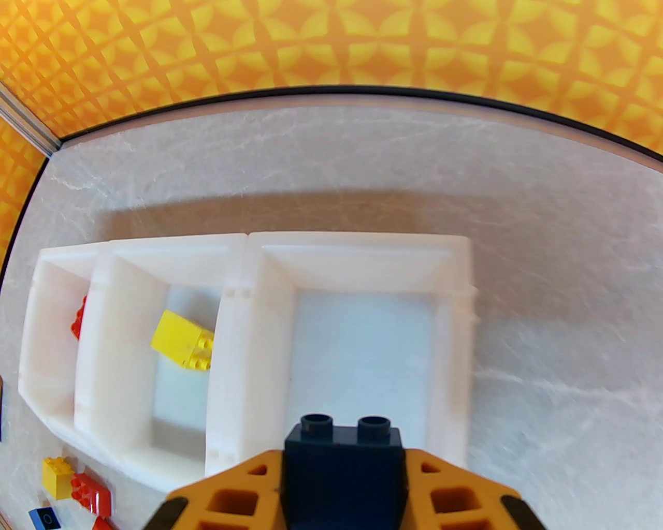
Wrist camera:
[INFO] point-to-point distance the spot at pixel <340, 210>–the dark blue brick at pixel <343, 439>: 0.217 meters
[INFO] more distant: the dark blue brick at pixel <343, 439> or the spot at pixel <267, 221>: The spot at pixel <267, 221>
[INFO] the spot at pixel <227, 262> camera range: 0.190 meters
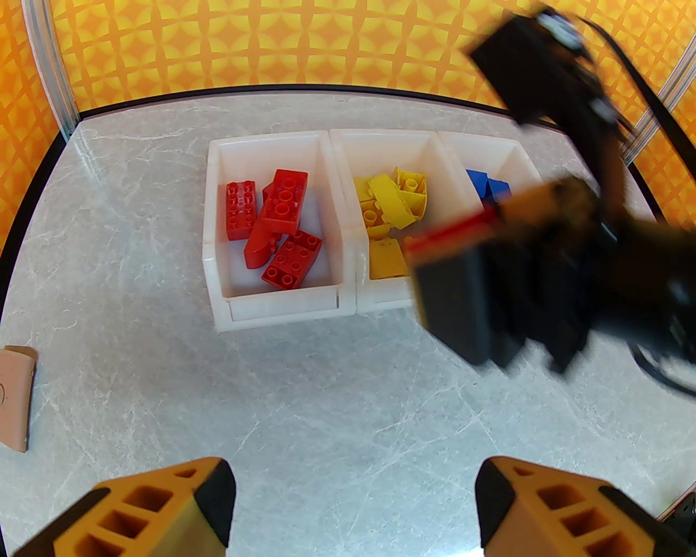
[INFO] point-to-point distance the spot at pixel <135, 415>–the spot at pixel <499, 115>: 0.717 meters
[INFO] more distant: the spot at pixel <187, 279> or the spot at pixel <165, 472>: The spot at pixel <187, 279>
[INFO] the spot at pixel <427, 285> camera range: 0.155 meters
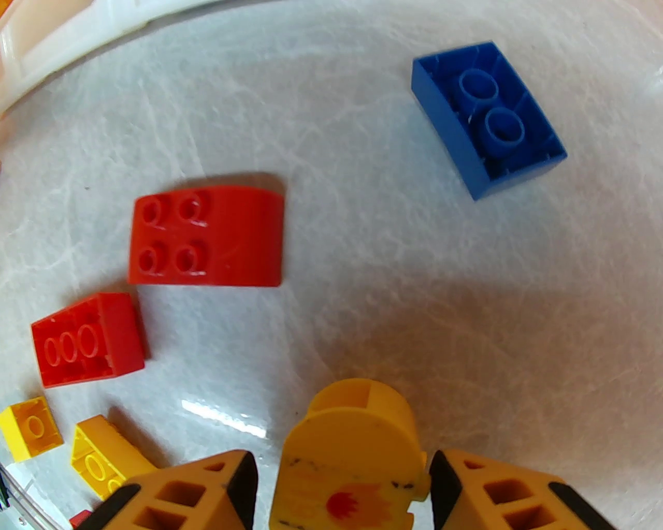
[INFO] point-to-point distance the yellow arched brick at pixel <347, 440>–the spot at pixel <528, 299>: 0.076 meters
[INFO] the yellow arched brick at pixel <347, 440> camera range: 0.081 meters
